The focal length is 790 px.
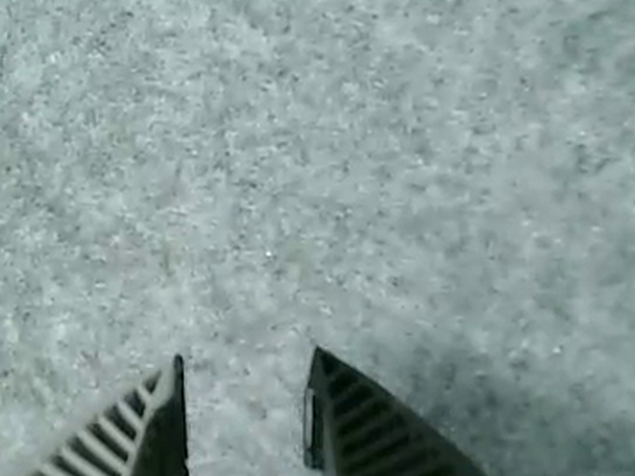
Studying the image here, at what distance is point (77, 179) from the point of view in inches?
6.62

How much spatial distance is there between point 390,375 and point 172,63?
0.264 ft

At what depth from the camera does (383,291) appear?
152mm

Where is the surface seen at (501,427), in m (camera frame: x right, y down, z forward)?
(0.033, 0.034, 0.143)

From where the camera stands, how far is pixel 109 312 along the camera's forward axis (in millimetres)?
160

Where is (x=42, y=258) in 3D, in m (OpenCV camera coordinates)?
(-0.059, 0.004, 0.166)

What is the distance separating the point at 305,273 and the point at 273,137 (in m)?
0.029

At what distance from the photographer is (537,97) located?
0.155 meters

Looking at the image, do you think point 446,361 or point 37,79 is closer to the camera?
point 446,361

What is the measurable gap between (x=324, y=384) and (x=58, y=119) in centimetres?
9.2

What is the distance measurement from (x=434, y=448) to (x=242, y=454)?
0.057 m

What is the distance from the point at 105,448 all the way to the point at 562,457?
8.1 centimetres

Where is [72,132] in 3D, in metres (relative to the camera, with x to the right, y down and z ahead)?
(-0.054, -0.023, 0.170)

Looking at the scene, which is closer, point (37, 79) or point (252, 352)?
point (252, 352)

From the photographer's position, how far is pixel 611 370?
0.467 feet

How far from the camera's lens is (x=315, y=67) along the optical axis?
16.4cm

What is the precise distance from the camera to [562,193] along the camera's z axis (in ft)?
0.492

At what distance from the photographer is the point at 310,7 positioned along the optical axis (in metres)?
0.167

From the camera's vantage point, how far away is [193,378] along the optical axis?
0.154m

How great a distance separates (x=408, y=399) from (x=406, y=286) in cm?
2.1

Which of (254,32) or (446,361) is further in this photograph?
(254,32)
